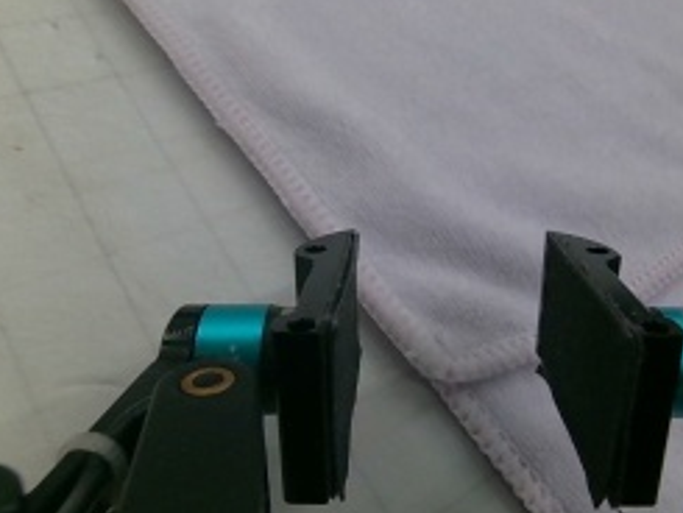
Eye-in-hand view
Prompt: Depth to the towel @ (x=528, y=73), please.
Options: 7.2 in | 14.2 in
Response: 7.2 in

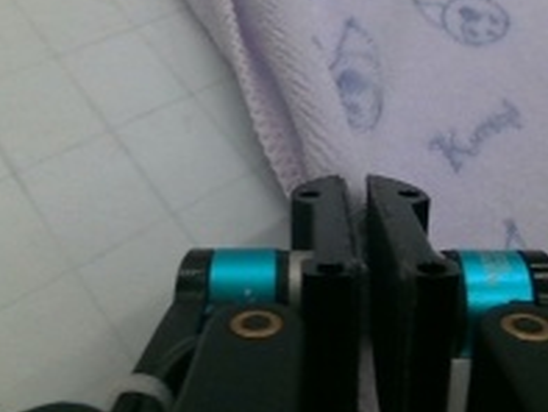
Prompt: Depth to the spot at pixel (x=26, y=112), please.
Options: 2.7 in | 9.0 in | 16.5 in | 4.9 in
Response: 4.9 in

